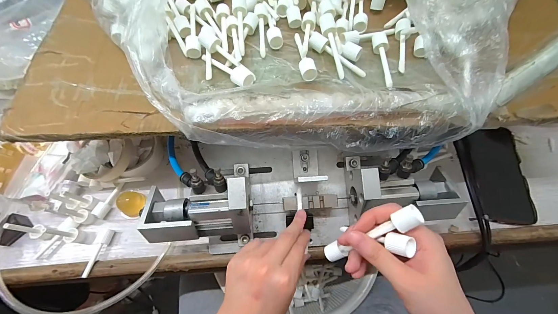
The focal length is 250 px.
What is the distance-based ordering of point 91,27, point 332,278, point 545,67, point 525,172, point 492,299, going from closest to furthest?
1. point 545,67
2. point 91,27
3. point 525,172
4. point 332,278
5. point 492,299

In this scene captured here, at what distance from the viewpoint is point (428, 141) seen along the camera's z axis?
29.1 cm

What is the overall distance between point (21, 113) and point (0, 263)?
0.231 meters

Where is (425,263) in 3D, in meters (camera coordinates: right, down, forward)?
(0.125, 0.091, 0.212)

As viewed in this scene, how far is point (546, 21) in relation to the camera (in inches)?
12.85

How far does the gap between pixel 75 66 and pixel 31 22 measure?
0.261 meters

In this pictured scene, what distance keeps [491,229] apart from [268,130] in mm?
365

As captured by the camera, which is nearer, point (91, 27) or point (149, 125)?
point (149, 125)

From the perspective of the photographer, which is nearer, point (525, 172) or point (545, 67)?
point (545, 67)

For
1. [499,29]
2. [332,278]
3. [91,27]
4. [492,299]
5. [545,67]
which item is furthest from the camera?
[492,299]

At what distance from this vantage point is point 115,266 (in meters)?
0.341

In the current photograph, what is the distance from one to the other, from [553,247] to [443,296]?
1.313m

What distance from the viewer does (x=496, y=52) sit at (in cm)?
24.3

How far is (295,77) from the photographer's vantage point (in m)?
0.293

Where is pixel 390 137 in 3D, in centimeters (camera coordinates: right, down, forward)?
(12.1, -2.1, 26.8)

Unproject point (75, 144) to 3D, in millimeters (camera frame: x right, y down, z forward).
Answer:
(-329, -19, 400)

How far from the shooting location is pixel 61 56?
31.9 centimetres

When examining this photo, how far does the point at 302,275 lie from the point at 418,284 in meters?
0.392

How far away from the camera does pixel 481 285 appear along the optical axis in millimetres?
1066

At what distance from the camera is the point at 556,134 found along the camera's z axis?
444mm

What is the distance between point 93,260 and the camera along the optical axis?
1.118 feet

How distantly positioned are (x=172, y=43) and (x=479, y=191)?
0.503 meters
